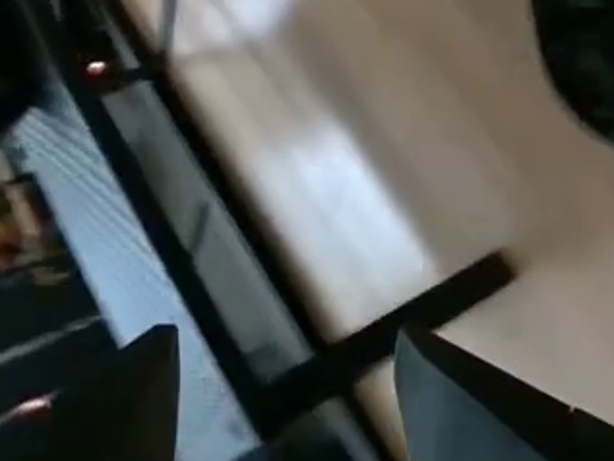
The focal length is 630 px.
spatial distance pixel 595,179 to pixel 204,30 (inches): 12.2
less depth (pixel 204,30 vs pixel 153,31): pixel 204,30
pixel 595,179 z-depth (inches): 9.1
